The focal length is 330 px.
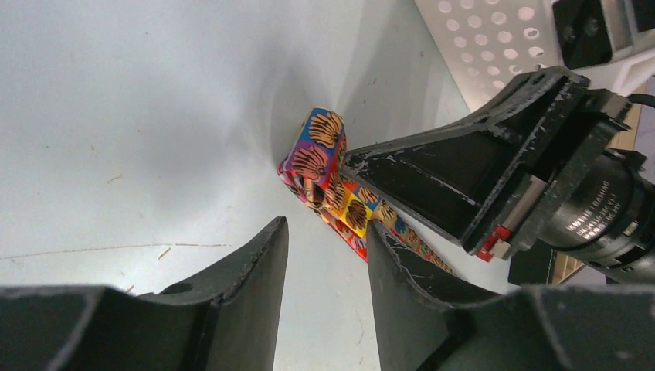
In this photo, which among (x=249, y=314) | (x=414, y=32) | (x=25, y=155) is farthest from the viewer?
(x=414, y=32)

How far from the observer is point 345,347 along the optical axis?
23.8cm

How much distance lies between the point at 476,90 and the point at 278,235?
24.4cm

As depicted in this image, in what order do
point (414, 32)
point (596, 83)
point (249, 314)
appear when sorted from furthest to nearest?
point (414, 32)
point (596, 83)
point (249, 314)

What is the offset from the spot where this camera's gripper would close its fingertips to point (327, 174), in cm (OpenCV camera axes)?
(0.1, -2.4, 1.7)

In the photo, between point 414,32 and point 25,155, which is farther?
point 414,32

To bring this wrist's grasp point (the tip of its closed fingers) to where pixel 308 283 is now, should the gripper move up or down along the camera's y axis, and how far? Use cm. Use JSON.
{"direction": "down", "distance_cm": 4.2}

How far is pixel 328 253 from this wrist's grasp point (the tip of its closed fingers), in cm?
6.8

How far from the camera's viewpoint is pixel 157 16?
0.131 metres

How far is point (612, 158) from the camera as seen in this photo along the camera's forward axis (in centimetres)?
17.5

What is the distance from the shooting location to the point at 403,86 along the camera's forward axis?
24.0 cm

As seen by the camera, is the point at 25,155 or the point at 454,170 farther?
the point at 454,170

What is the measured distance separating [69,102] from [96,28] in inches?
1.11

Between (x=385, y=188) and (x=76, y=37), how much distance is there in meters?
0.151

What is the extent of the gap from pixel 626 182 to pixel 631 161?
0.052ft

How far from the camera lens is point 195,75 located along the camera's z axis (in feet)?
0.470

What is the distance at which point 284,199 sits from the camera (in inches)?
7.23

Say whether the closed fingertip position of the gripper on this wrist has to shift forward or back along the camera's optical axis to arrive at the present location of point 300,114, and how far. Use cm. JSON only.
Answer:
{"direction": "forward", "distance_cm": 3.3}

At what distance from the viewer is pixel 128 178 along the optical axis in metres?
0.132

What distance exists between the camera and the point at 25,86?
0.109 m

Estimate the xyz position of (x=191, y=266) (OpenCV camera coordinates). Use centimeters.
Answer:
(-6.5, 3.7, 15.4)

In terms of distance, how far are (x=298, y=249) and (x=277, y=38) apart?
0.379ft

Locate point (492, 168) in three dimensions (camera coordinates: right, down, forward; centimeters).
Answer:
(8.4, -0.9, 17.0)

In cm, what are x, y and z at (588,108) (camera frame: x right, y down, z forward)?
(11.9, -3.6, 15.1)

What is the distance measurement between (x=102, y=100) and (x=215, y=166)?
5.1cm

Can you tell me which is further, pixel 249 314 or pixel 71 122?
pixel 71 122

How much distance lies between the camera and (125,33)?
0.408ft
